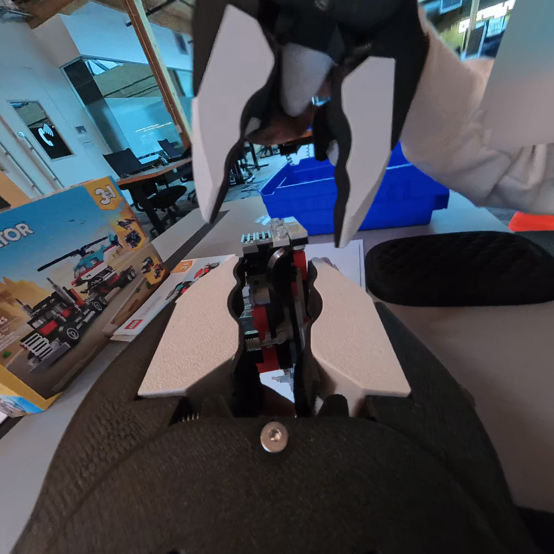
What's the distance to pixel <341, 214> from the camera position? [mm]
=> 125
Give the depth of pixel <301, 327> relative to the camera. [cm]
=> 13.1
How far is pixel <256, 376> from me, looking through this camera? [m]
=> 0.115
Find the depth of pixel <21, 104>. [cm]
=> 352.2
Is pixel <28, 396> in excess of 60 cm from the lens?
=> no
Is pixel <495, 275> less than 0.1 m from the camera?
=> no
